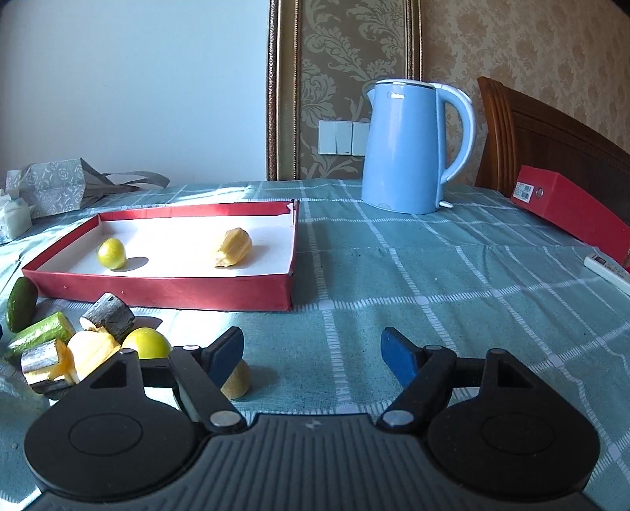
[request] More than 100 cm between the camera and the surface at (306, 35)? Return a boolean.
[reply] false
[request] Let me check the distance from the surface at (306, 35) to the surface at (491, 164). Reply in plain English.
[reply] 64.1 cm or so.
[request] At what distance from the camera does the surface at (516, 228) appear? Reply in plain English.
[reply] The camera is 45.0 cm from the surface at (516, 228).
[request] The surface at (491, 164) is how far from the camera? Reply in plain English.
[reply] The depth is 73.5 cm.
